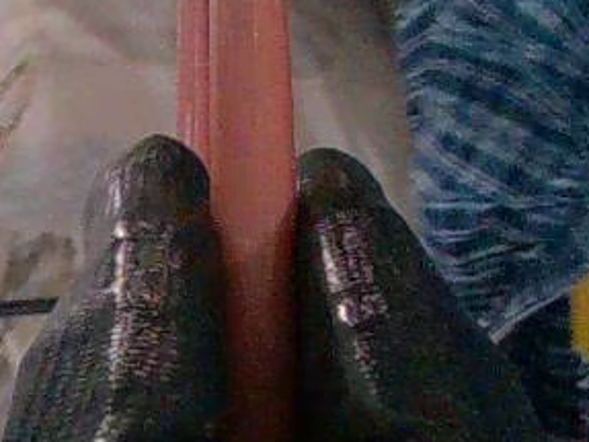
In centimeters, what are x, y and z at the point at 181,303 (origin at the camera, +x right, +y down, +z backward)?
(-0.9, 0.6, -6.3)

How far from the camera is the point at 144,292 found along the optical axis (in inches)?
2.45

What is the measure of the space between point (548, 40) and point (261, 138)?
0.876 ft

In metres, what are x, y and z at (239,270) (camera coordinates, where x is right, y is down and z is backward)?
(-0.005, 0.004, -0.075)

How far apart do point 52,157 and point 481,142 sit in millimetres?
703

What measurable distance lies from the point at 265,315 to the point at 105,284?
0.016m

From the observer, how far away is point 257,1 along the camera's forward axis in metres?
0.086

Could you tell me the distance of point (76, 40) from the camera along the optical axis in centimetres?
106.3

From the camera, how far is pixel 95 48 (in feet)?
3.490

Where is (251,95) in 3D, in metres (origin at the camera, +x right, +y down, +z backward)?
(-0.004, -0.012, -0.081)

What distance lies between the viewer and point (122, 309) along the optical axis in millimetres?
61

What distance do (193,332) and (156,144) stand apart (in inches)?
0.93

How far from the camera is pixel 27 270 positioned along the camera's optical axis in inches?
33.89

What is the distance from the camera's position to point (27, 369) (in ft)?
0.205

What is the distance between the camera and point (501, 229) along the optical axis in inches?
14.17

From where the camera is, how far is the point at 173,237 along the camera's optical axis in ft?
0.223
